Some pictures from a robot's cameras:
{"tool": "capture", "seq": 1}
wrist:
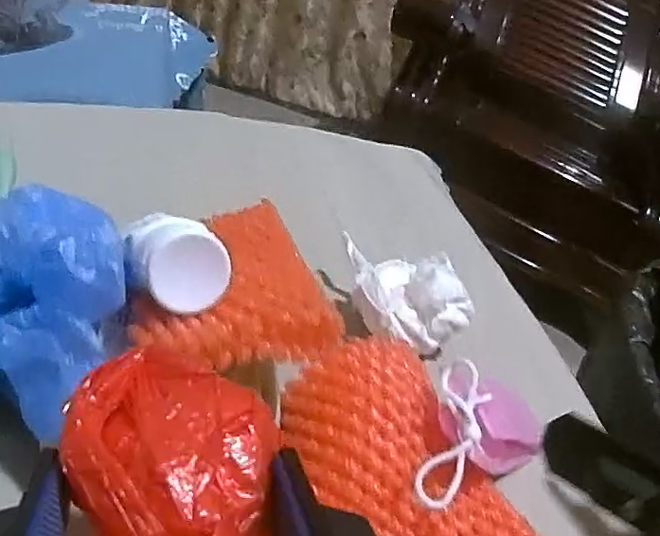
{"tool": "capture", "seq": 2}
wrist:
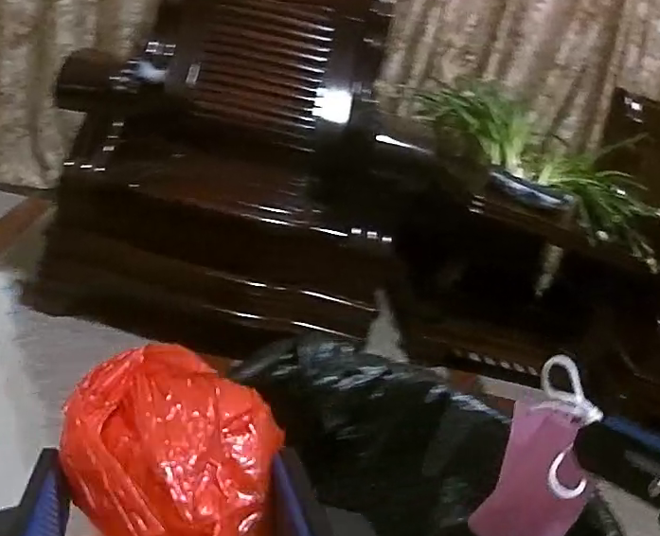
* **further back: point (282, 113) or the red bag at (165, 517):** Point (282, 113)
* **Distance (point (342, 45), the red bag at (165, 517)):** 178.3 cm
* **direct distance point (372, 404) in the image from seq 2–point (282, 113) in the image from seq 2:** 142.8 cm
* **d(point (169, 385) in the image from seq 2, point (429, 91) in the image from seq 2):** 190.3 cm
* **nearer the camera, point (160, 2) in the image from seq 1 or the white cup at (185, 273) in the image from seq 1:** The white cup at (185, 273) in the image from seq 1
